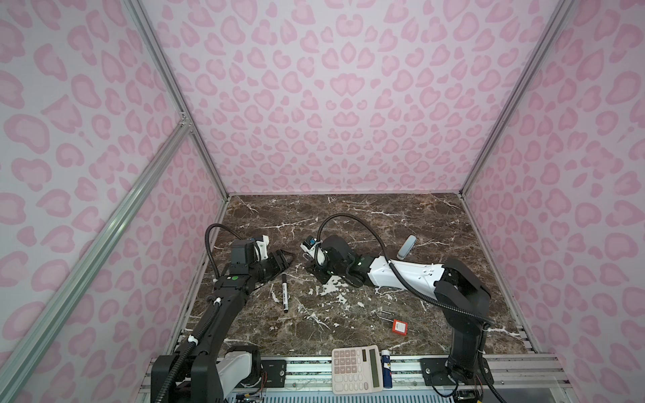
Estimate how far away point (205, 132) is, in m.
1.013
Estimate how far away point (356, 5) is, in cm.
72.9
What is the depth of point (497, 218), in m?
1.047
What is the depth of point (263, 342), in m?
0.809
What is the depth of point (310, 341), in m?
0.809
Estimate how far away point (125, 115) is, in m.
0.694
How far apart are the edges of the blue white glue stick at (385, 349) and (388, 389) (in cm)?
10.0
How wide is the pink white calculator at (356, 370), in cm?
14.7
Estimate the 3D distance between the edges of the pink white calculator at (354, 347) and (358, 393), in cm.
11.3
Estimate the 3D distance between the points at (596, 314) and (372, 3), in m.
1.049
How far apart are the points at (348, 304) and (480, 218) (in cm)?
74.6
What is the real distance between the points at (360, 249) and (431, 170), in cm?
51.4
